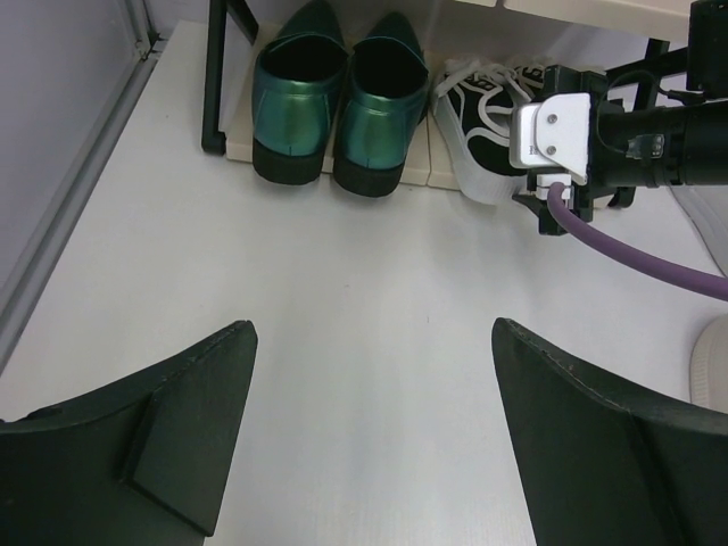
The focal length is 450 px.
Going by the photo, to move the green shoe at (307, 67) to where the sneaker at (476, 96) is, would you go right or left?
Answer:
right
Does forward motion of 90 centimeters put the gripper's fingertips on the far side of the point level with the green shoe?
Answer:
Yes
